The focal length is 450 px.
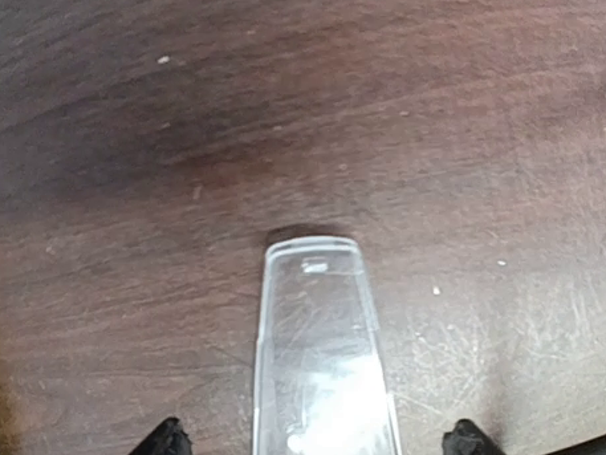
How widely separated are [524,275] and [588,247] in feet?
0.13

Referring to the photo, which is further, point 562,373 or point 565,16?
point 562,373

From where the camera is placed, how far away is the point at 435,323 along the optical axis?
192 millimetres

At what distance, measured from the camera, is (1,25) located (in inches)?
6.34

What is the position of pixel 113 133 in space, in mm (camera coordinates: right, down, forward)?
(-79, -39, 172)

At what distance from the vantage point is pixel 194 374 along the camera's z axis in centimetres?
18.9

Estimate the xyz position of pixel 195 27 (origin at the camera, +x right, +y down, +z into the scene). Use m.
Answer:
(-0.045, -0.082, 0.168)

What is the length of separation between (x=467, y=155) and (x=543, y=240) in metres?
0.06

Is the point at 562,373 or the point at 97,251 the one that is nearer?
the point at 97,251

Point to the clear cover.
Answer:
[325,393]

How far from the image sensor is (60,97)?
168 millimetres

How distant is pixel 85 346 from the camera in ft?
0.60

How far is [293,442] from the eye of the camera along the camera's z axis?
0.20 m

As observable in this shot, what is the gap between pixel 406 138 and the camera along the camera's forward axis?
0.589 feet

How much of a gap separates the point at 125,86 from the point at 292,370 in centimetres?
14.0

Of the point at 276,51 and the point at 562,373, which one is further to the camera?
the point at 562,373

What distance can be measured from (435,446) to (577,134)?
0.557ft

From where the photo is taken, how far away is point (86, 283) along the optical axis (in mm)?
180
